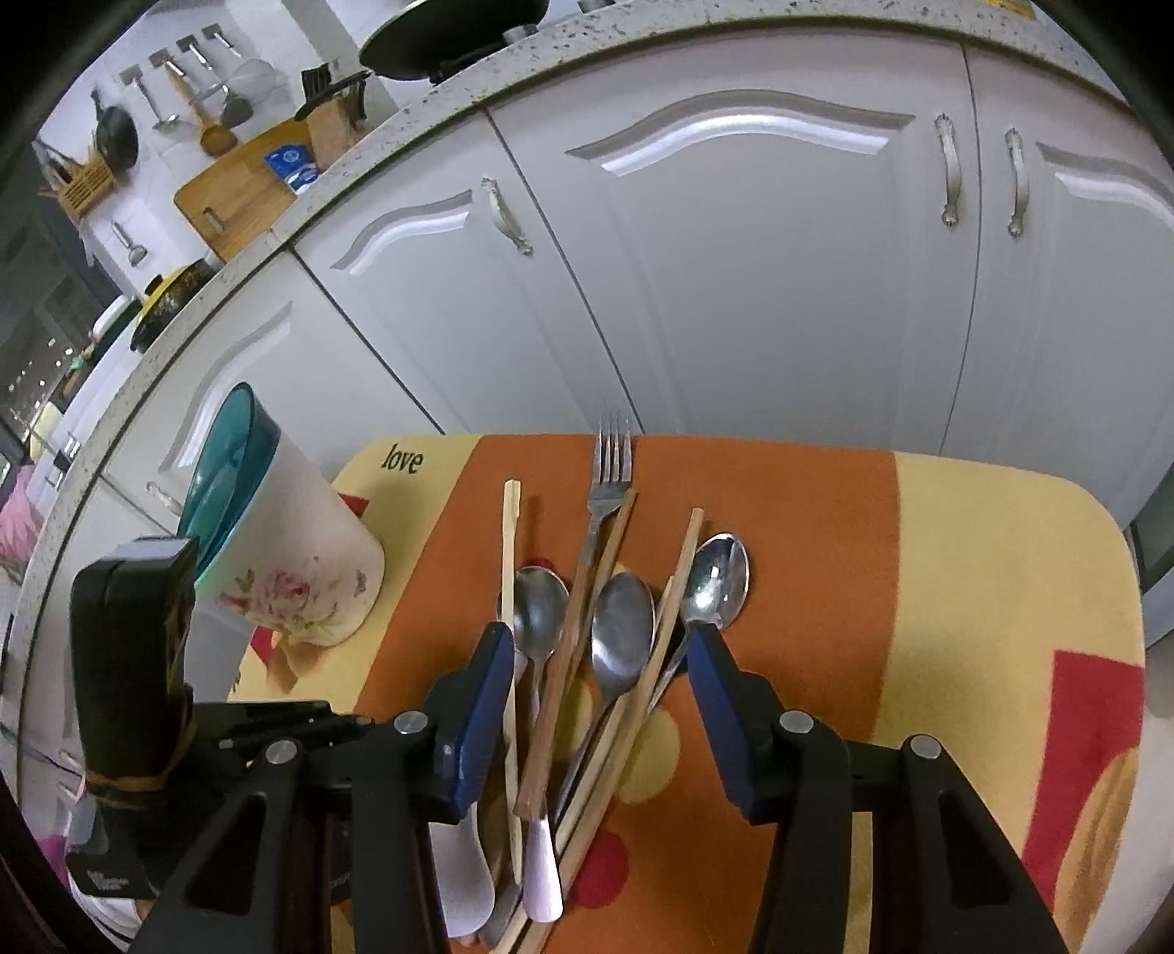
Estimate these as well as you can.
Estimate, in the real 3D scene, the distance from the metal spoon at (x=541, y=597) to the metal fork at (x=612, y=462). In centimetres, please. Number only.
9.0
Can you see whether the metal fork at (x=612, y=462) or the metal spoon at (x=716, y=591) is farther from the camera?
metal fork
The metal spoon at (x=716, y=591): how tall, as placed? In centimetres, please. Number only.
1.8
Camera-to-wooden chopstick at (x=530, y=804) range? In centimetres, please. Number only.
15.4
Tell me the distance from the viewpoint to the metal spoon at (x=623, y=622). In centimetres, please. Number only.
18.0
